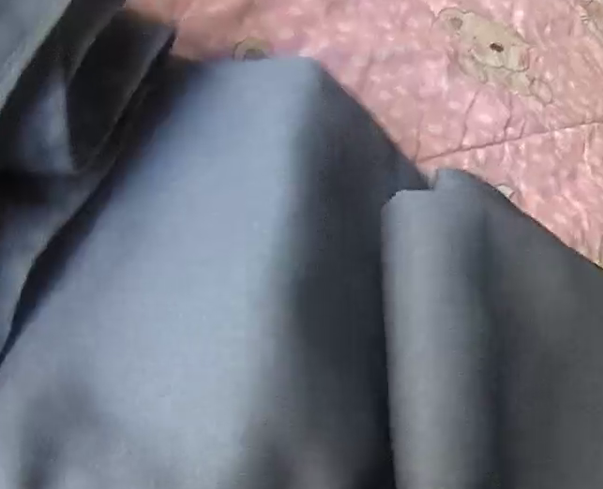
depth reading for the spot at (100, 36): 17cm.
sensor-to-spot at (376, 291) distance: 18cm.
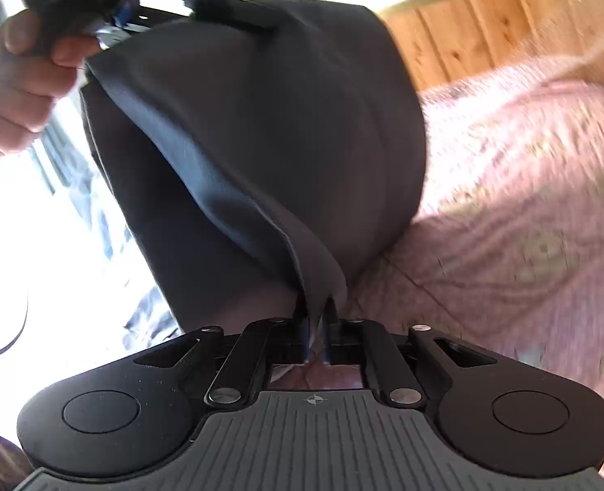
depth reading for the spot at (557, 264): 18cm.
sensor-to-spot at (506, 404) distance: 5cm.
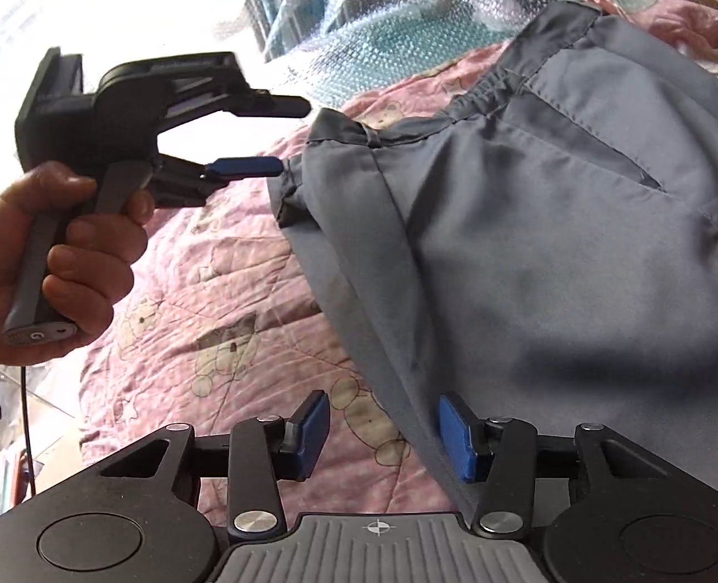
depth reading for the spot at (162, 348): 29cm.
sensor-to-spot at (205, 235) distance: 35cm.
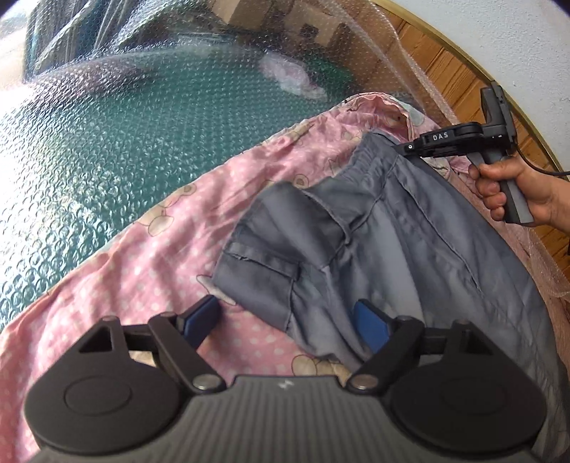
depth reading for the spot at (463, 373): 5cm.
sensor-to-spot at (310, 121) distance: 31cm.
